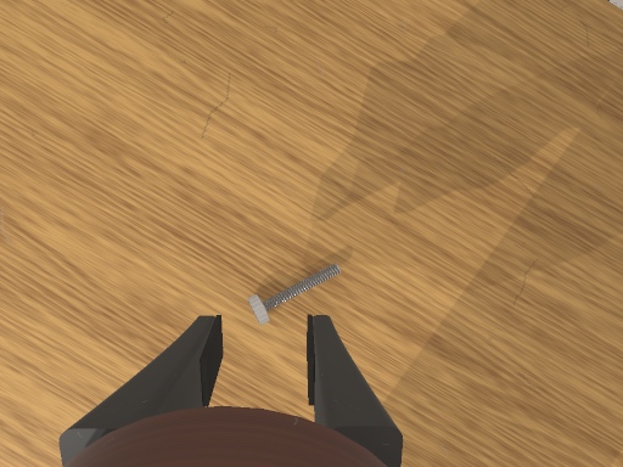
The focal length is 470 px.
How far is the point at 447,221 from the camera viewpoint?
213mm

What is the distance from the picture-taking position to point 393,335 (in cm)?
20.0

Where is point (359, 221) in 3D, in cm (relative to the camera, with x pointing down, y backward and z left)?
(-0.5, -20.7, -2.1)

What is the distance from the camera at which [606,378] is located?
210 millimetres

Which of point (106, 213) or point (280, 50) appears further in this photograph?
point (280, 50)

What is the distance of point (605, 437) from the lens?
20.4 centimetres

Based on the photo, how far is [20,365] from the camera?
178 millimetres

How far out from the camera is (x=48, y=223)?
189 millimetres

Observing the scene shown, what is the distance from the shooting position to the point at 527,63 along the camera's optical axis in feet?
0.77

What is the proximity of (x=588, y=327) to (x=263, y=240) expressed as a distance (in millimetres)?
152

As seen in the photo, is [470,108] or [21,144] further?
[470,108]

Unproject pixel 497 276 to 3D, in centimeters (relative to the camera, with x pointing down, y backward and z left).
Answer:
(1.9, -21.2, -8.4)

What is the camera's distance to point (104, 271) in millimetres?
188

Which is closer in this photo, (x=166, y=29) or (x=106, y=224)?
(x=106, y=224)

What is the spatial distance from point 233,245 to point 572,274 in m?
0.15

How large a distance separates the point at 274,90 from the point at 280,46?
0.074 feet

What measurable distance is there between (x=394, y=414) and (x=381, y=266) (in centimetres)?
6.1

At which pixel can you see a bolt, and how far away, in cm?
(290,292), 18.9 cm
